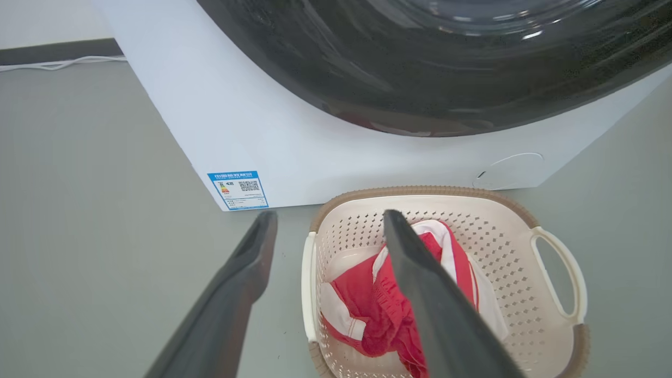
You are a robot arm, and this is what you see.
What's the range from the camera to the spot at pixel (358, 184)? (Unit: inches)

The depth of the spot at pixel (358, 184) is 16.8 in.

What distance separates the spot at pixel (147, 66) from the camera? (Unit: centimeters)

The spot at pixel (147, 66) is at a depth of 23.5 cm.

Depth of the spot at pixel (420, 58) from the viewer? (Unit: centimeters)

From the viewpoint of this photo, the spot at pixel (420, 58) is 23.1 cm away.

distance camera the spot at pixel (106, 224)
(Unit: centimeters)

From the viewpoint of this photo, the spot at pixel (106, 224) is 46.1 cm away.

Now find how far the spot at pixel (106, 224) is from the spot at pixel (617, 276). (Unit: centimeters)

The spot at pixel (617, 276) and the spot at pixel (106, 224) sit about 91.5 cm from each other.

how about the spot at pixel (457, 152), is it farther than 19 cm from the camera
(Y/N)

Y

